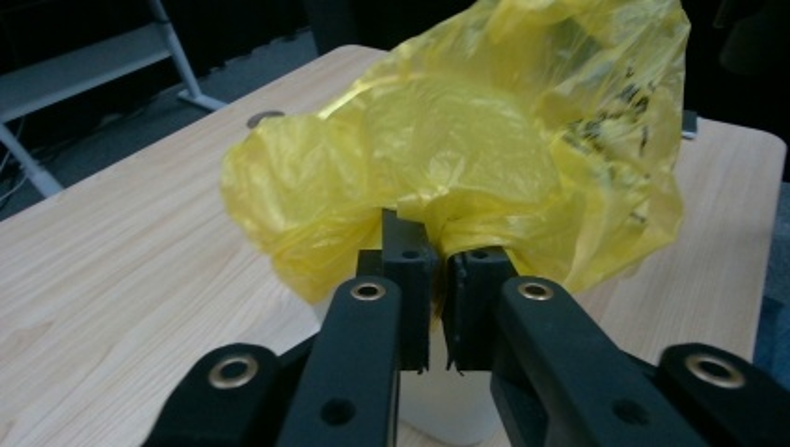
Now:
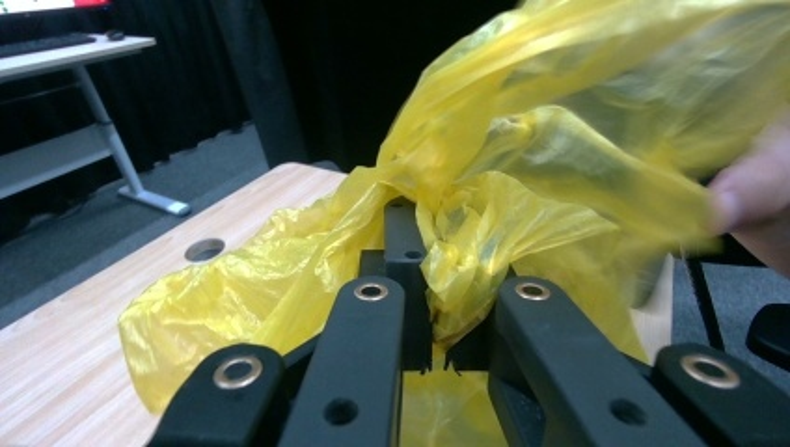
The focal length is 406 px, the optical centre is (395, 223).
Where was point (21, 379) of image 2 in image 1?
[107, 216]
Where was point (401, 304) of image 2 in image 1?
on the gripper
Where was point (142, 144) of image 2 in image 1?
[199, 47]
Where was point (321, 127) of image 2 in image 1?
[378, 28]
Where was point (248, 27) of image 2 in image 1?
out of view
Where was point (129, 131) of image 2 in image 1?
[186, 32]
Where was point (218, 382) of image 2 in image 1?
on the gripper
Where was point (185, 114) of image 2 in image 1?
[239, 17]
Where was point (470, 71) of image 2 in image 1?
out of view
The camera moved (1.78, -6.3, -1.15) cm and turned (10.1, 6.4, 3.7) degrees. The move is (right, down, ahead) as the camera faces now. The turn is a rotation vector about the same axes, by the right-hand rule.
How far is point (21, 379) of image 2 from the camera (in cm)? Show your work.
In image 1: (107, 216)
Lens distortion: small
Without the rotation = (107, 216) rotated by (-10.1, -6.4, -3.7) degrees = (29, 313)
Parallax in y = 313 − 379 = -66 px
Pixels from centre = 313 − 223 = 90 px
Depth = (focal length × move down − pixels from centre × move ahead) / parallax = (406 × (-6.3) − 90 × (-1.15)) / (-66) = (-2557.8 − (-103.5)) / (-66) = -2454.3 / (-66) = 37.2 cm
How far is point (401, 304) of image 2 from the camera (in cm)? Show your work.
In image 1: it moves with the camera, so can't triangulate
Depth by eye ≈ 7.2 cm
